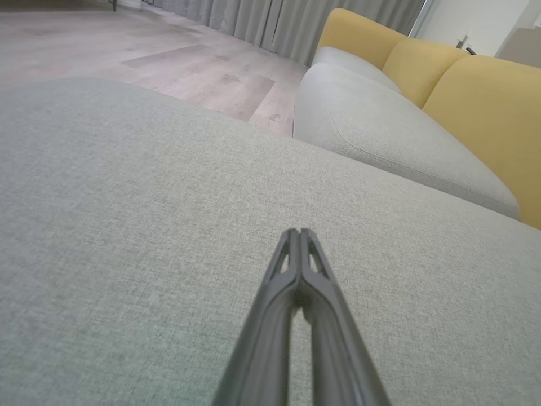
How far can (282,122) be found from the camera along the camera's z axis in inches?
61.08

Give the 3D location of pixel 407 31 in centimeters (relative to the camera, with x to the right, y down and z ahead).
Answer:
(158.2, -199.3, 306.9)

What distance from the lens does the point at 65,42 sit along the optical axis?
150.3 centimetres

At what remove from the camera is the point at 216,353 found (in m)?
0.133

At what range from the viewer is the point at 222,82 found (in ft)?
5.863

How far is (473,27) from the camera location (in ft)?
5.855

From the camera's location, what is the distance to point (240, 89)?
70.08 inches

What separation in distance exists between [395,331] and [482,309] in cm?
9.7

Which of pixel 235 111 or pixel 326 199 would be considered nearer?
pixel 326 199

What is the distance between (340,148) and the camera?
1.972ft

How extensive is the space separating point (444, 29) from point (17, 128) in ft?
9.740

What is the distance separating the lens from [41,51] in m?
1.313

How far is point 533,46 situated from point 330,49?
145.4 centimetres

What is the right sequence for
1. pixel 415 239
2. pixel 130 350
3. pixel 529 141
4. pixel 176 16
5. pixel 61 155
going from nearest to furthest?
pixel 130 350 < pixel 61 155 < pixel 415 239 < pixel 529 141 < pixel 176 16

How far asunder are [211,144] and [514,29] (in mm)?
2015

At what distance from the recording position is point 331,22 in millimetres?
2518

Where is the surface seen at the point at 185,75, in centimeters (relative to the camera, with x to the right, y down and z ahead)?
(-48.6, -73.7, 166.0)

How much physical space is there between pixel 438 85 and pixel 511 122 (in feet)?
2.280

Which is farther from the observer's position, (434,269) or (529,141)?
(529,141)

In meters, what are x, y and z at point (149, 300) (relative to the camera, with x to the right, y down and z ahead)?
(-0.062, 0.051, 0.145)

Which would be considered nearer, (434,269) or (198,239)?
(198,239)

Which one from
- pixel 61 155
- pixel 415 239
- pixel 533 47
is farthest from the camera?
pixel 533 47
